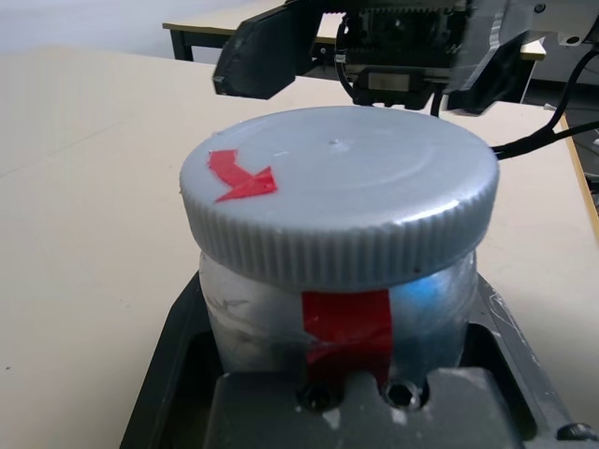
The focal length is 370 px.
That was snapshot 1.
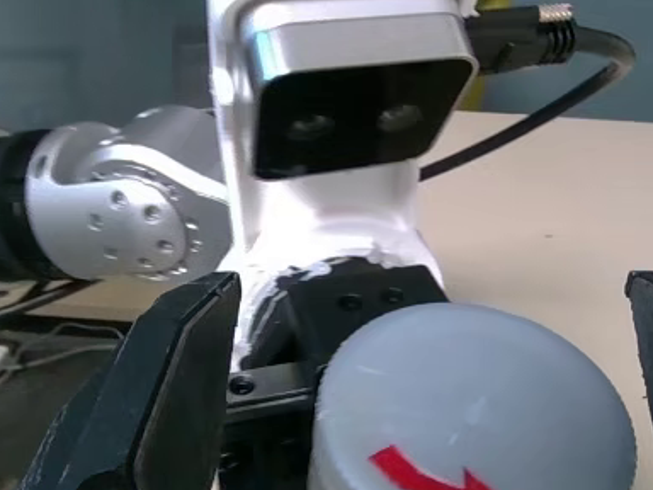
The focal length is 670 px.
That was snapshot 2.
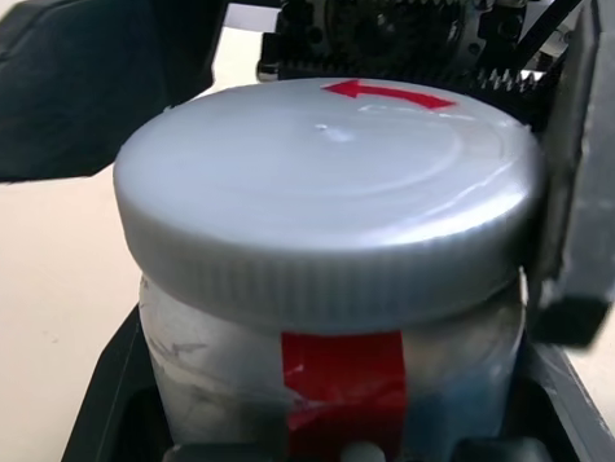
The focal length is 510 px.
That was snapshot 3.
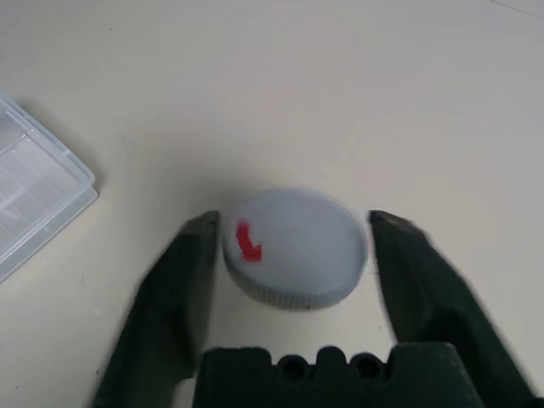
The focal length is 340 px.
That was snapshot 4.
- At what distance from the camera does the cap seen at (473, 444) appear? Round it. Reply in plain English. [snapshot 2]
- The distance from the camera to the cap seen at (473, 444) comes out to 9cm.
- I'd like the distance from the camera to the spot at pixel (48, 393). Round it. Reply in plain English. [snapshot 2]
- From the lens, the spot at pixel (48, 393) is about 127cm away.
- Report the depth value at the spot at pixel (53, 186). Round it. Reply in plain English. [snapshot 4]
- The distance from the camera to the spot at pixel (53, 186) comes out to 24cm.
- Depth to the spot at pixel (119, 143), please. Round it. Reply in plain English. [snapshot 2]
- The spot at pixel (119, 143) is at a depth of 22cm.
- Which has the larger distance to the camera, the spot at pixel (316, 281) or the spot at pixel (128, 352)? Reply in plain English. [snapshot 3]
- Between the spot at pixel (316, 281) and the spot at pixel (128, 352), the one lying at greater depth is the spot at pixel (128, 352).
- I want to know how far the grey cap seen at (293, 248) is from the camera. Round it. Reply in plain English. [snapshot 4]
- From where the picture was taken, the grey cap seen at (293, 248) is about 11cm away.
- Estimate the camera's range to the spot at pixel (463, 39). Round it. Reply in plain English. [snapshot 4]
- The spot at pixel (463, 39) appears at a camera distance of 29cm.
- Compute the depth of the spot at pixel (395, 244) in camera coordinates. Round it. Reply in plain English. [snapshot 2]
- In camera coordinates, the spot at pixel (395, 244) has a depth of 17cm.
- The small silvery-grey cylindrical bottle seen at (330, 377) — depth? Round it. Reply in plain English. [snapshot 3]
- The camera is separated from the small silvery-grey cylindrical bottle seen at (330, 377) by 7cm.
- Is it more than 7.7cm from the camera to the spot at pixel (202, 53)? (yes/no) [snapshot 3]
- Yes
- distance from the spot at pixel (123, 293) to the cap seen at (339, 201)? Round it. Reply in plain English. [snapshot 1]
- A string stretched from the spot at pixel (123, 293) to the cap seen at (339, 201) would measure 23cm.
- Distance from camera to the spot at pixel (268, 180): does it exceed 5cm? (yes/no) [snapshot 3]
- Yes
